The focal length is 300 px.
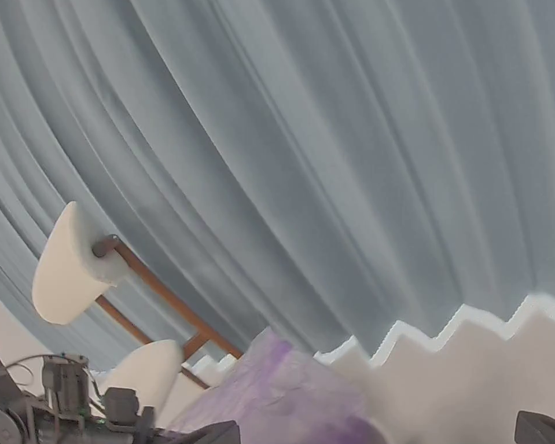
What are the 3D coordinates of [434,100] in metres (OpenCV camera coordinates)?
(0.240, -0.209, 0.436)

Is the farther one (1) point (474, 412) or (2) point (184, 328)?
(2) point (184, 328)

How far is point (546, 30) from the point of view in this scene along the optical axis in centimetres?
31.5

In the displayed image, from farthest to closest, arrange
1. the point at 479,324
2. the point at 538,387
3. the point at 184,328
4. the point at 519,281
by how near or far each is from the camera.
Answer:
the point at 184,328
the point at 479,324
the point at 519,281
the point at 538,387

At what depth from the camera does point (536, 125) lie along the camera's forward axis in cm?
38.4

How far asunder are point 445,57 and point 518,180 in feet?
0.938

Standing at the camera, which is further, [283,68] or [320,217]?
[320,217]

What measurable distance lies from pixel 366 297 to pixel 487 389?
40.1 centimetres

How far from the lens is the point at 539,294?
58.1 cm

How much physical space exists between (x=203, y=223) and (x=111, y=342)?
2.811ft

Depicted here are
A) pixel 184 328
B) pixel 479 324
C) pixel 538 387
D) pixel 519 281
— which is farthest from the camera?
pixel 184 328

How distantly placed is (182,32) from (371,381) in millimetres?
958

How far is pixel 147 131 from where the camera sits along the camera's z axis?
2.361ft

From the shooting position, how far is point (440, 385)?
584 mm

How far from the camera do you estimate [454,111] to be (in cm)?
44.6

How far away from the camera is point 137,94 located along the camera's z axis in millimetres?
695

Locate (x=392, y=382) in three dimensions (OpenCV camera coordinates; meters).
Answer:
(0.290, 0.430, 0.691)

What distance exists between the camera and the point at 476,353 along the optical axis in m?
0.586

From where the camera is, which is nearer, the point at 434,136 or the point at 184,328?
the point at 434,136

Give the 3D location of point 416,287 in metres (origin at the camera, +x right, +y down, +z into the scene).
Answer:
(0.327, 0.151, 0.648)

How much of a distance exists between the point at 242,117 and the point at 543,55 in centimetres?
56.3

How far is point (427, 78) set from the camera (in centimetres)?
42.7

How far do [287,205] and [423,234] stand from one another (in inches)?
12.72
